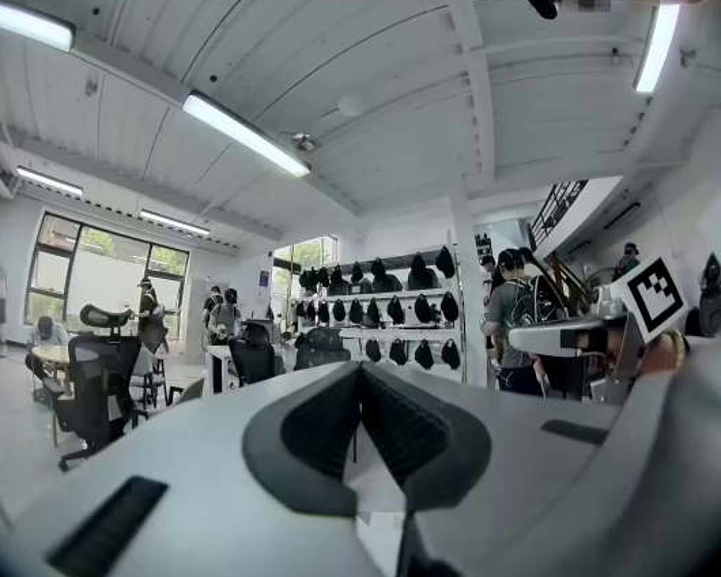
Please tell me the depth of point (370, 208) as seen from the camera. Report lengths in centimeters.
288 centimetres from the camera.
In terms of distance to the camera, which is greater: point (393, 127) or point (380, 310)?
Looks like point (380, 310).
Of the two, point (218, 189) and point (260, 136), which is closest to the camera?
The nearer one is point (260, 136).
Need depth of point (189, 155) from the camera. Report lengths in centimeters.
Approximately 160 centimetres.
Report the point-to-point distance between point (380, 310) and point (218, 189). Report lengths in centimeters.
Around 274 centimetres.
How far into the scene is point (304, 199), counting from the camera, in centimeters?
Roughly 276 centimetres from the viewpoint.
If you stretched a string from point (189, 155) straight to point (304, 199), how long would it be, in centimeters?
Estimated: 161 centimetres.
